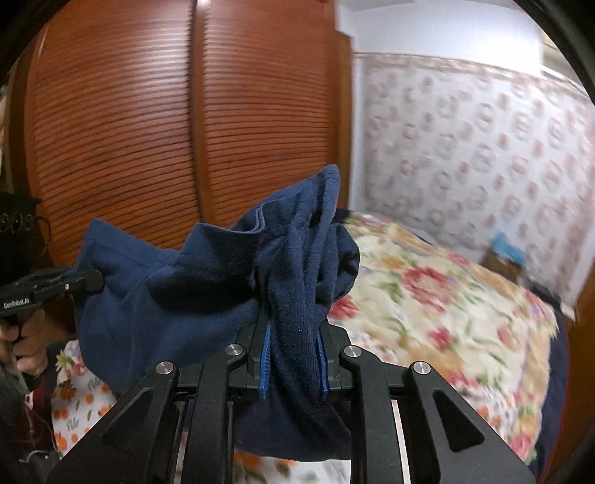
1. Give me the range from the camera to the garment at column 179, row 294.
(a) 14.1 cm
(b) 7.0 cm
a
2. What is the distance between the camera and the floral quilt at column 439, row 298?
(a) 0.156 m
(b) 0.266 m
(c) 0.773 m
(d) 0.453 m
c
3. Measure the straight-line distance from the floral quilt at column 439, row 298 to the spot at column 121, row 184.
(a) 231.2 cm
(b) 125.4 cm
b
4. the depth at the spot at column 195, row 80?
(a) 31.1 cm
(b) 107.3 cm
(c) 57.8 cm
c
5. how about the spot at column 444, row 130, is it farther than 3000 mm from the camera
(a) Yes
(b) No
b
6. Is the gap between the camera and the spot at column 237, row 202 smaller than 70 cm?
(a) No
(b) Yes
a
